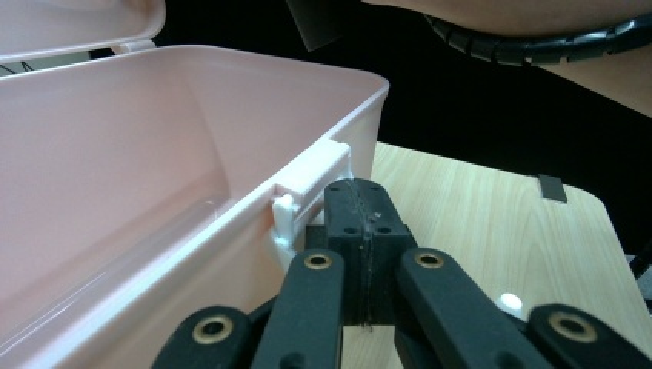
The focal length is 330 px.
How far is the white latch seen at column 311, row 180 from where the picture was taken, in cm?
Looking through the camera, the white latch seen at column 311, row 180 is about 8.3 centimetres away.
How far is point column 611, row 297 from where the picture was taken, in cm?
Looking through the camera, point column 611, row 297 is about 22.4 centimetres away.
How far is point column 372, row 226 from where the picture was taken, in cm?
Looking through the camera, point column 372, row 226 is about 7.7 centimetres away.
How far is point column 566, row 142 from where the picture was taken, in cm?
Looking through the camera, point column 566, row 142 is about 76.6 centimetres away.
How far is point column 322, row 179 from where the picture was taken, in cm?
Looking through the camera, point column 322, row 179 is about 8.7 centimetres away.
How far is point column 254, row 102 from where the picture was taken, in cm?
Looking through the camera, point column 254, row 102 is about 23.5 centimetres away.
